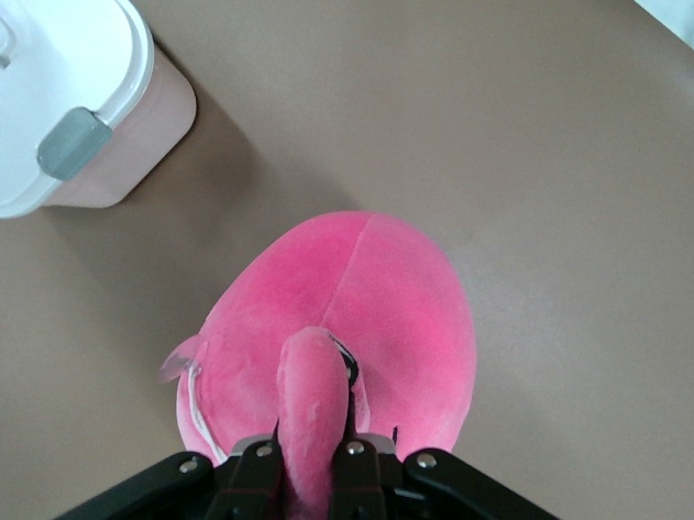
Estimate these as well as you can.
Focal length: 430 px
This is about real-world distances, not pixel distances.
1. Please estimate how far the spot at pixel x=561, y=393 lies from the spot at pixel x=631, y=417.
2.8 inches or so.
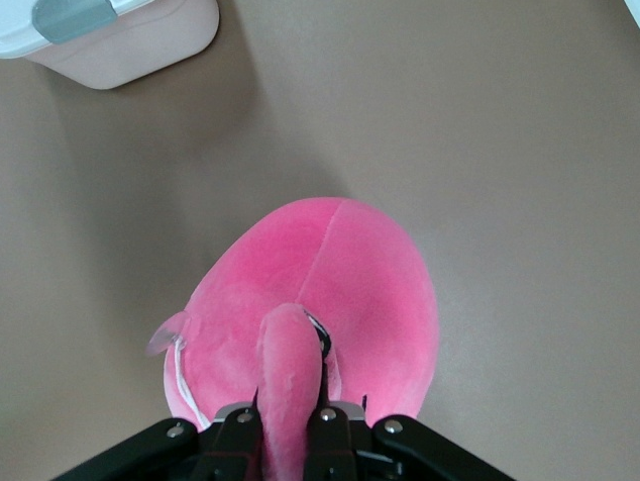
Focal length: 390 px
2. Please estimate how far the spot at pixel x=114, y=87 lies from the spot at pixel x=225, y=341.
16.4 inches or so.
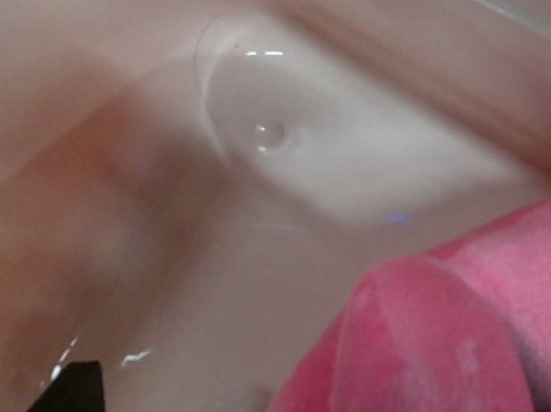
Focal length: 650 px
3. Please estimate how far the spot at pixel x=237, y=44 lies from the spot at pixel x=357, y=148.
2.1 inches or so.
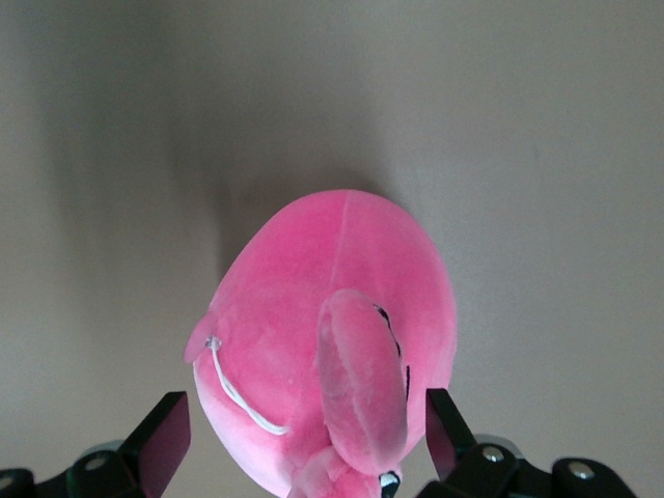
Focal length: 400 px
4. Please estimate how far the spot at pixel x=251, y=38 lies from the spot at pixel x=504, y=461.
12.3 inches or so.
